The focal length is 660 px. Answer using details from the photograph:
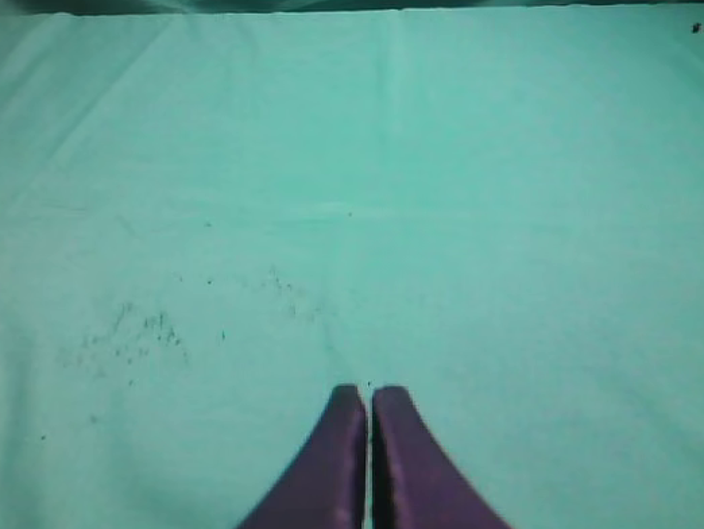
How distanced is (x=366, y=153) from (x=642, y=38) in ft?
0.964

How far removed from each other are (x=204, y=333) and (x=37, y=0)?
0.611 m

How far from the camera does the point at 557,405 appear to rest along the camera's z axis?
11.23 inches

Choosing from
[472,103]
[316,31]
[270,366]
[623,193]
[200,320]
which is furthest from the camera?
[316,31]

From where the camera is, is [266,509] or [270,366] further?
[270,366]

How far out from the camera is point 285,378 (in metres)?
0.307

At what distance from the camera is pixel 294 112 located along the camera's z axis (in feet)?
1.673

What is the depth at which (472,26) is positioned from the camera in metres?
0.617

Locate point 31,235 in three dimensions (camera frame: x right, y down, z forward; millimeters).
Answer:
(-194, -18, 409)

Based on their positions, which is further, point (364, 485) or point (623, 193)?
point (623, 193)

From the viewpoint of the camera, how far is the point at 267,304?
0.346 metres

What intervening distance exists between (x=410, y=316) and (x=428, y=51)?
1.078 ft

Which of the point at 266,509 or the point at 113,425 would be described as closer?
the point at 266,509

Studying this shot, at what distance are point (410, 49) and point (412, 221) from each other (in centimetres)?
25.7

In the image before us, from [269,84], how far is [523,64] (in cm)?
21.4

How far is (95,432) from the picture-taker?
0.292 metres

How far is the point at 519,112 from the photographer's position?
485mm

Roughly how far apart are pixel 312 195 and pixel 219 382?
0.153 meters

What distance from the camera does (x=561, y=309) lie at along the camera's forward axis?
0.328 meters

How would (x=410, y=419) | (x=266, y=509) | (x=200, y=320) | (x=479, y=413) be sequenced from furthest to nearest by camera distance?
(x=200, y=320) > (x=479, y=413) > (x=410, y=419) > (x=266, y=509)

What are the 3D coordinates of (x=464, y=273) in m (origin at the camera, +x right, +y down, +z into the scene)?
(0.060, 0.005, 0.354)

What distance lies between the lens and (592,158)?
0.431 m

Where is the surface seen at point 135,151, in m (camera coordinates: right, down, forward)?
(-0.156, -0.081, 0.479)
